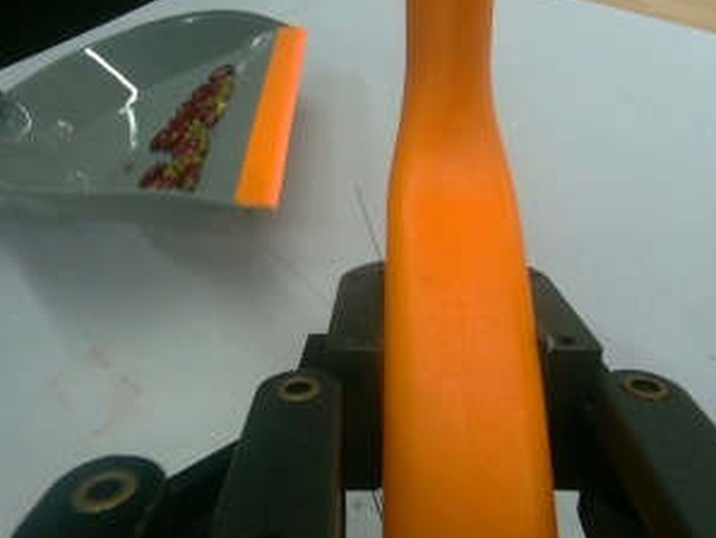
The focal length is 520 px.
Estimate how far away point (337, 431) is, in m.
0.06
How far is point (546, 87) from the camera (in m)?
0.32
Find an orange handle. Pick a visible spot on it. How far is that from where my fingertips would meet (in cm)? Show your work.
Where the fingertips would meet: pixel (434, 315), depth ≈ 11.2 cm
Orange handle: pixel (469, 512), depth ≈ 6.7 cm
Forward = object depth - fingertip depth = 6.7 - 11.2 = -4.5 cm
Right of the fingertips ≈ 0.1 cm
Down from the fingertips ≈ 2.2 cm
Straight-line distance = √(forward² + right² + down²) = √((-4.5)² + 0.1² + 2.2²) = 5.0 cm
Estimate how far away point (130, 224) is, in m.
0.29
